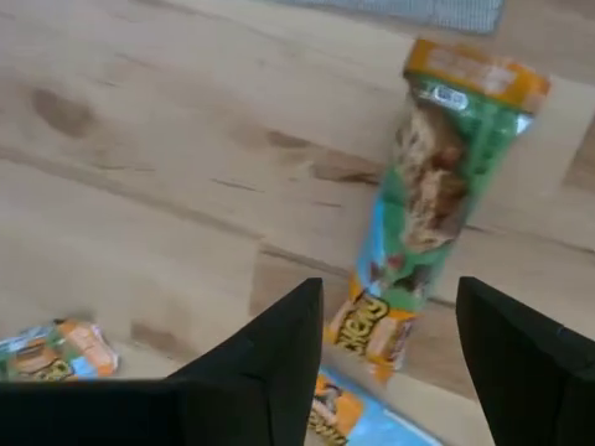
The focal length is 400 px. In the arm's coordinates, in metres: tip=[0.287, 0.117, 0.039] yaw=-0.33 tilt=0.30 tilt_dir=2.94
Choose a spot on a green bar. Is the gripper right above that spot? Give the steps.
Green bar: pixel (438, 212)
Going straight down, the gripper lands at: (411, 245)
Gap right in the picture ≈ 0.007 m
Gap up in the picture ≈ 0.013 m
Picture right, in the arm's axes = (cos(yaw), sin(yaw)) = (cos(-0.33), sin(-0.33)) = (0.946, -0.324)
Picture up, in the arm's axes = (-sin(yaw), cos(yaw)) = (0.324, 0.946)
Move = gap right × picture right + gap up × picture up = 0.007 × (0.946, -0.324) + 0.013 × (0.324, 0.946) = (0.011, 0.010) m
New position = tip + move = (0.287, 0.117) + (0.011, 0.010) = (0.298, 0.127) m
Length of the move = √(0.011² + 0.010²) = 0.015 m
Lined up (within 0.02 m)? 0.015 < 0.02, so yes
